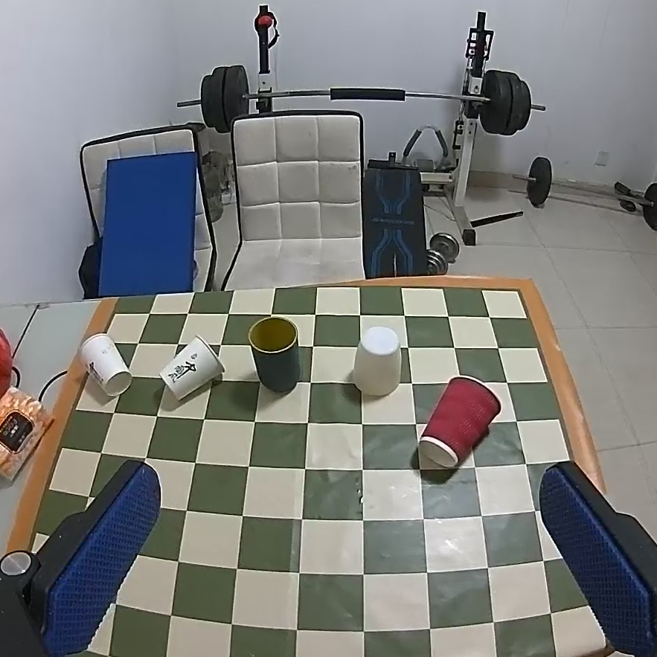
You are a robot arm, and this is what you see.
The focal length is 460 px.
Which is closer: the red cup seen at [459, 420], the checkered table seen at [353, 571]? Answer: The checkered table.
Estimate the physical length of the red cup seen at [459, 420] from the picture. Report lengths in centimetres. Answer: Approximately 13.3 centimetres.
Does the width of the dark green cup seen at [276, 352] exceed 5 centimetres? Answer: Yes.
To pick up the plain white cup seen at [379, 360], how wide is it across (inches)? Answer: Approximately 2.8 inches.
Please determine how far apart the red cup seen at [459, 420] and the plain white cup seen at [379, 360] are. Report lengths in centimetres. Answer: Approximately 14.8 centimetres.
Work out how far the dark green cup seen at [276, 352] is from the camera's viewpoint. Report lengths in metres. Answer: Approximately 0.649 metres.
